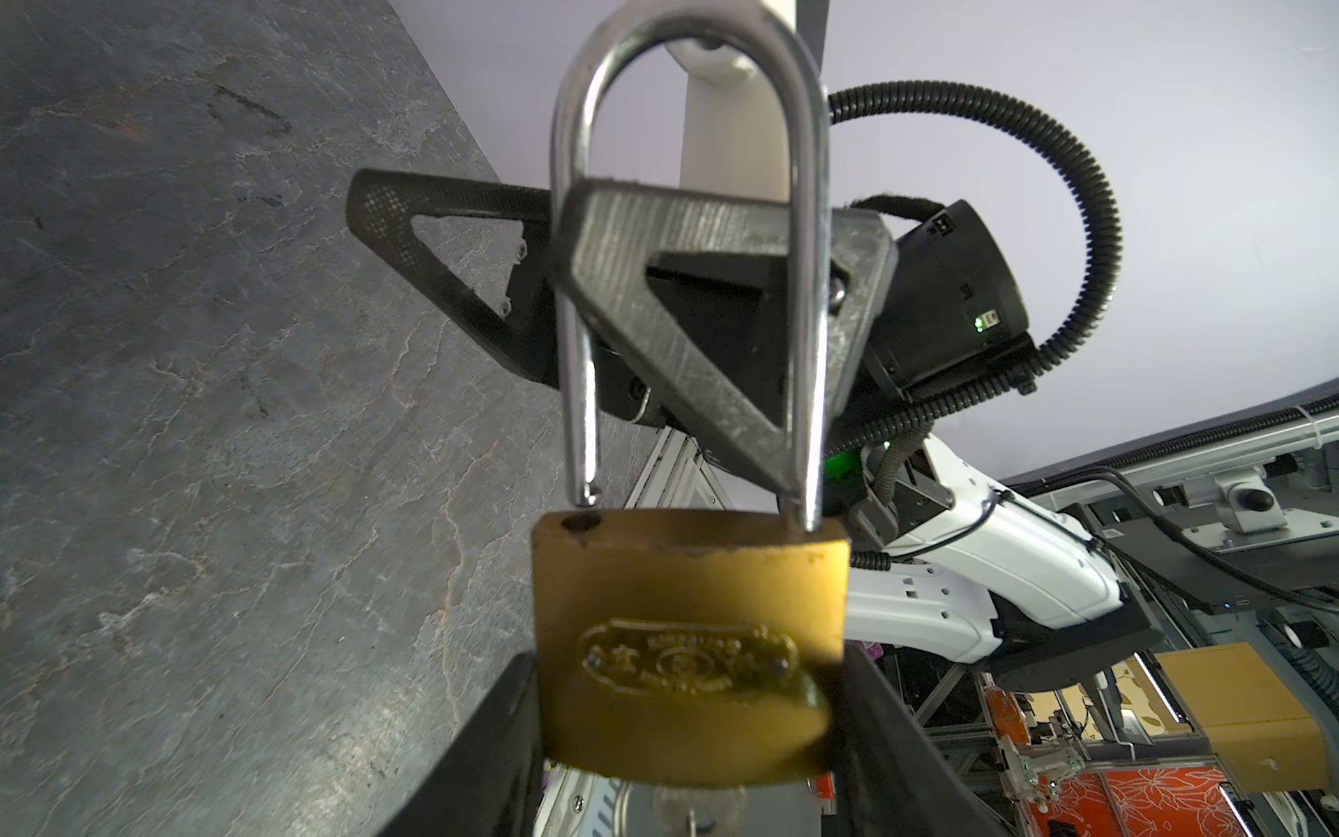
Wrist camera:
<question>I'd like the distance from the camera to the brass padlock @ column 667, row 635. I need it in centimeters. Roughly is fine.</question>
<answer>Around 8 centimetres.</answer>
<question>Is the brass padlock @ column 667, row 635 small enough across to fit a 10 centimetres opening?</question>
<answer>Yes</answer>
